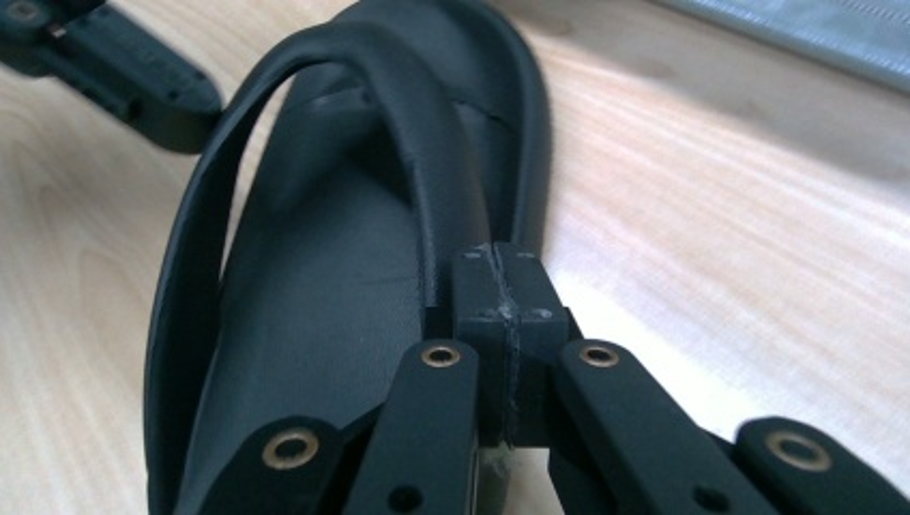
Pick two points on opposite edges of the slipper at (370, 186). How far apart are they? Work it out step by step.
Real span ≈ 19.0 cm
Opposite edges: (146, 431), (512, 31)
Span in the image = √((512 − 146)² + (431 − 31)²) = 542 px
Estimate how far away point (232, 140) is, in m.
0.125
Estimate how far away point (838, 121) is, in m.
0.162
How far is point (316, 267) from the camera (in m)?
0.159
